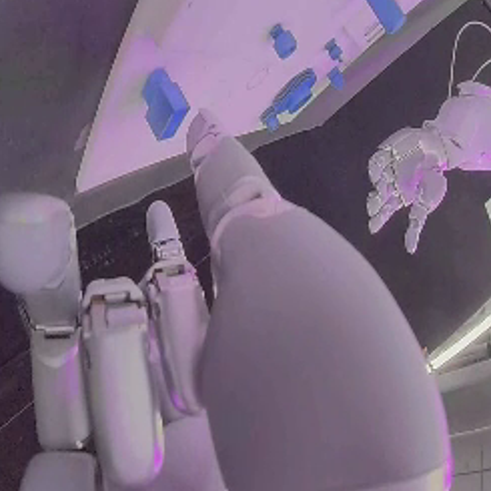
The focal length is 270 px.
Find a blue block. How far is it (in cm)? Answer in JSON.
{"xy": [169, 105], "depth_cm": 12.2}
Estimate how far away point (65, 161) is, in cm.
14.0
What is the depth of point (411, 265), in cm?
103.9
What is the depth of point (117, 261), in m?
0.756
